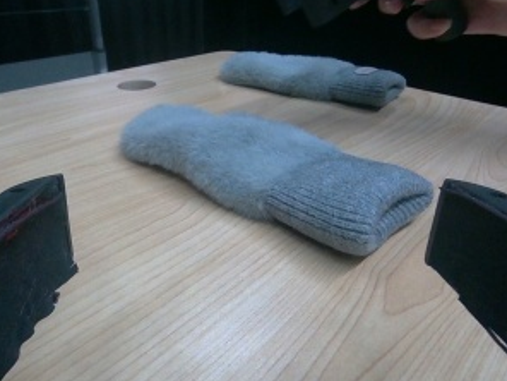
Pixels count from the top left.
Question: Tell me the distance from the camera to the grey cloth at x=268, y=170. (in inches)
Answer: 9.1 in

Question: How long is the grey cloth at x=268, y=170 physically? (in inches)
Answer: 8.3 in

